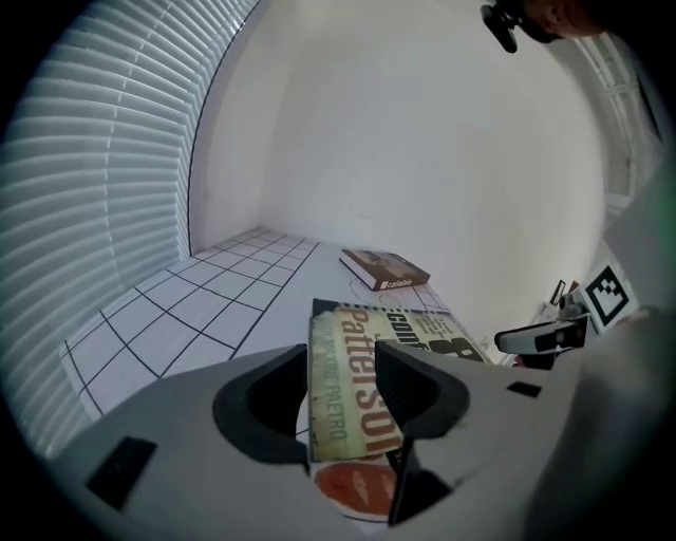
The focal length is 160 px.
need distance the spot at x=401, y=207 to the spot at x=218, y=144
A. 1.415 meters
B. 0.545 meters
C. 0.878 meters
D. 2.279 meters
B. 0.545 meters
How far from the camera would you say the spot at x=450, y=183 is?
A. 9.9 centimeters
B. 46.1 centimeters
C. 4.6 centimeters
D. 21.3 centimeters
B. 46.1 centimeters
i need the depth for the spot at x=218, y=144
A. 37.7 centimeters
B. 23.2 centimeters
B. 23.2 centimeters
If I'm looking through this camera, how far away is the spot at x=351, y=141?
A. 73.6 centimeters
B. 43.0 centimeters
B. 43.0 centimeters
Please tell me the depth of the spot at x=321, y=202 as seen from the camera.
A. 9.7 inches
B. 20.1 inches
B. 20.1 inches
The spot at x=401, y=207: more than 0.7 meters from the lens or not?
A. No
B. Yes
A. No
